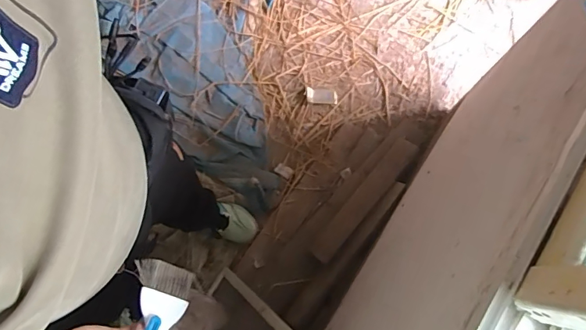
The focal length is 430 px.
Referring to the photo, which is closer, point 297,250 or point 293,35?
point 297,250

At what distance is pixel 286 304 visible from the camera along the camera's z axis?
1.26m

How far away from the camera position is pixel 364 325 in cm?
103.5

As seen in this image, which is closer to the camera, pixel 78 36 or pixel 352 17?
pixel 78 36

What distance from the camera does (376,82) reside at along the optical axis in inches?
59.90

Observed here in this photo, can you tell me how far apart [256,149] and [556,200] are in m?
1.10

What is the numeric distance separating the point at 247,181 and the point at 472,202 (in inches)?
27.25

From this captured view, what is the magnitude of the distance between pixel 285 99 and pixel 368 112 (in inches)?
11.63

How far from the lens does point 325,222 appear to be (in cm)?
135.5

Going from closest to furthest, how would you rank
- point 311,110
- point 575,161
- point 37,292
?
point 37,292 → point 575,161 → point 311,110

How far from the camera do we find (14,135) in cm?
27.0

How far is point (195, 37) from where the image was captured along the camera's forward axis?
155.3 cm

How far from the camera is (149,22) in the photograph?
61.34 inches

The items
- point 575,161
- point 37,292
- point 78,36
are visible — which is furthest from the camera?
point 575,161

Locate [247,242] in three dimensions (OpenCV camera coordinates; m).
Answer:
(-0.144, 0.249, 1.373)

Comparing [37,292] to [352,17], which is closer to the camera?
[37,292]

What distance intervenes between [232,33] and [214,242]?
75.0cm

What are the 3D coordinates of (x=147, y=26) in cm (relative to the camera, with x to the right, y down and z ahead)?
(-52.7, -50.4, 155.5)

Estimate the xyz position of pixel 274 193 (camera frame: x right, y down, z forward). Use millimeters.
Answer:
(-60, 94, 1404)

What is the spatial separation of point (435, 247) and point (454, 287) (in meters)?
0.10

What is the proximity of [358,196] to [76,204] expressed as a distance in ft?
3.63

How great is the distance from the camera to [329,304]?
124.5 centimetres

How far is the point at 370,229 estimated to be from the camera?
1.28m
